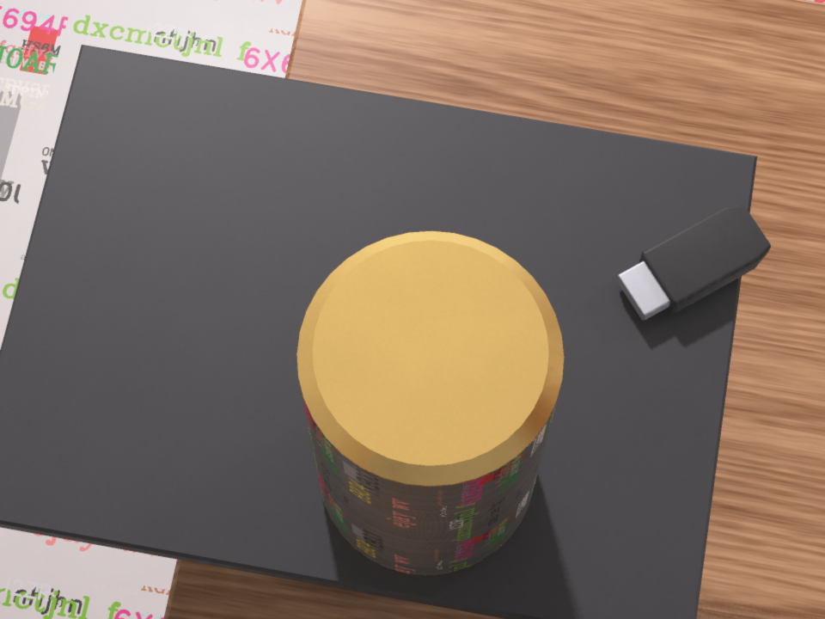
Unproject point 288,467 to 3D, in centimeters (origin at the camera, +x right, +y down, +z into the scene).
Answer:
(-3.8, 4.8, 57.2)

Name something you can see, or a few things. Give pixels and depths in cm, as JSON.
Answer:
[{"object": "plug", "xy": [694, 262], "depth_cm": 58.3}]

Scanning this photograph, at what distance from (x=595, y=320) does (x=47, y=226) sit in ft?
0.584

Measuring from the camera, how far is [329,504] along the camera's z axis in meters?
0.539

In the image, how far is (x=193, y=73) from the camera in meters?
0.615

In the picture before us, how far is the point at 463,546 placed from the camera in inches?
20.62

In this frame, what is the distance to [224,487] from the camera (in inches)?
22.42

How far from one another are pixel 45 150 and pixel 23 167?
22 millimetres

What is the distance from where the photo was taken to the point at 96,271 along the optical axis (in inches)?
23.32

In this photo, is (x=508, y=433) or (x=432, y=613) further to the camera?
(x=432, y=613)

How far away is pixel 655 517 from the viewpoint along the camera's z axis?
56.7 cm

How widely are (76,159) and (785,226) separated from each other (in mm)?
291

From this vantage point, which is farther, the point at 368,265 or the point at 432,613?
the point at 432,613

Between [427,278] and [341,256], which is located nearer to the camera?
[427,278]

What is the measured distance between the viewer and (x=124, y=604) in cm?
137.6

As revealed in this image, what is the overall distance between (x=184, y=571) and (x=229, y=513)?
0.135m

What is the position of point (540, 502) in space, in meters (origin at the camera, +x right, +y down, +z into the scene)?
(0.039, 0.059, 0.568)

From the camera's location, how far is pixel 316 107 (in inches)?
24.05
